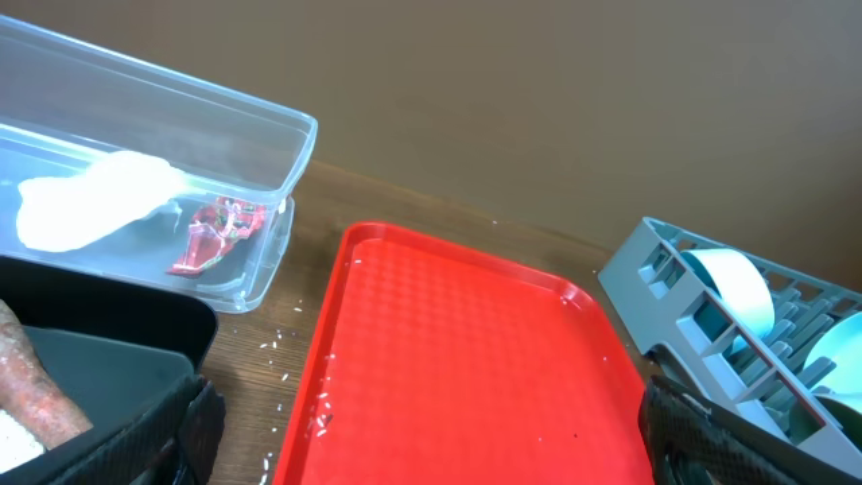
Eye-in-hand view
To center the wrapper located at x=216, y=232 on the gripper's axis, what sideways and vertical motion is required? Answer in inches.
The sideways and vertical offset from the gripper's axis to the wrapper located at x=216, y=232 is 6.3 inches to the left and 2.5 inches down.
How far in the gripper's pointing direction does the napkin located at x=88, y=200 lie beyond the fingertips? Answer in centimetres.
20.8 centimetres ahead.
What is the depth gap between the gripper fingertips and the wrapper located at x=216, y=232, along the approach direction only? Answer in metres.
Roughly 0.223 metres.
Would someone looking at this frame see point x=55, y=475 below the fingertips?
Yes.
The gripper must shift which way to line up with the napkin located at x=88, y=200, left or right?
Left, I think.
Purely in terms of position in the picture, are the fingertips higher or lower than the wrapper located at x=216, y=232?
The fingertips are lower in the picture.
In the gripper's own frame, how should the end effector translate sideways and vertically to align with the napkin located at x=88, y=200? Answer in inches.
The sideways and vertical offset from the gripper's axis to the napkin located at x=88, y=200 is 9.2 inches to the left and 1.2 inches down.
